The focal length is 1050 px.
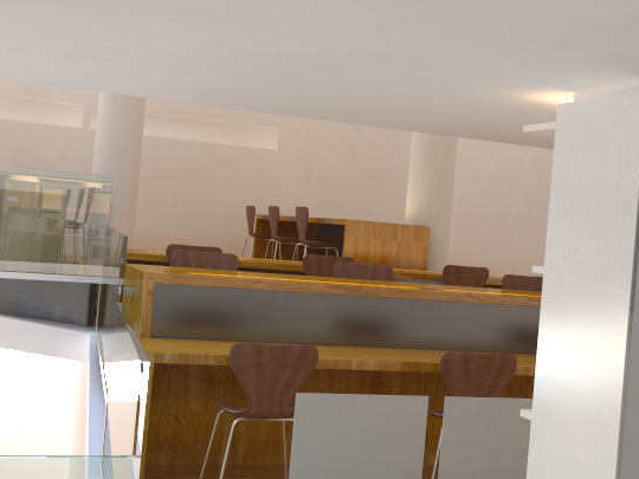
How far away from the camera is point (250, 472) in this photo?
5111 mm

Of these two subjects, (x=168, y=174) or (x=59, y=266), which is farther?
(x=168, y=174)

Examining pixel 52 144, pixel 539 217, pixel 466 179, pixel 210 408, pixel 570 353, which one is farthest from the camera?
pixel 466 179

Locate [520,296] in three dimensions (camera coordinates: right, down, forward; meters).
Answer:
(1.12, 0.32, 5.78)

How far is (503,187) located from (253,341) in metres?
6.79

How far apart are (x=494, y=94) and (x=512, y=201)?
9044 millimetres

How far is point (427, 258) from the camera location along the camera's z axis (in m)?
8.98

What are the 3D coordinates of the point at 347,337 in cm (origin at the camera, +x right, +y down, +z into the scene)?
(15, 51, 545)

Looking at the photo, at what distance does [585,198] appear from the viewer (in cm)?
218

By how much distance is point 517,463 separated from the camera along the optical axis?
11.8 ft

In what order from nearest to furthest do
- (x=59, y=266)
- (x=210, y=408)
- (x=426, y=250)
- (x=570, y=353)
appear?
1. (x=570, y=353)
2. (x=210, y=408)
3. (x=59, y=266)
4. (x=426, y=250)

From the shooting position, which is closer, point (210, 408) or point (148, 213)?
point (210, 408)

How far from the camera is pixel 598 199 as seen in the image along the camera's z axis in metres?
2.13

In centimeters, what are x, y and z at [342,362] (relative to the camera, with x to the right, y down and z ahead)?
(11, 57, 488)

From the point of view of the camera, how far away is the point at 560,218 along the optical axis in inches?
89.3

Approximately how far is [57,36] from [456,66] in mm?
830

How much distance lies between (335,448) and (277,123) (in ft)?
30.0

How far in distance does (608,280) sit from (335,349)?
128 inches

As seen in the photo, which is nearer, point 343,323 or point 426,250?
point 343,323

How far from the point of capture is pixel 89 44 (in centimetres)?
229

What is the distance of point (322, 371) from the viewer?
17.6 ft

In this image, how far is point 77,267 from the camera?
26.6ft

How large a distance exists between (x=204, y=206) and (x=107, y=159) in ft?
7.55
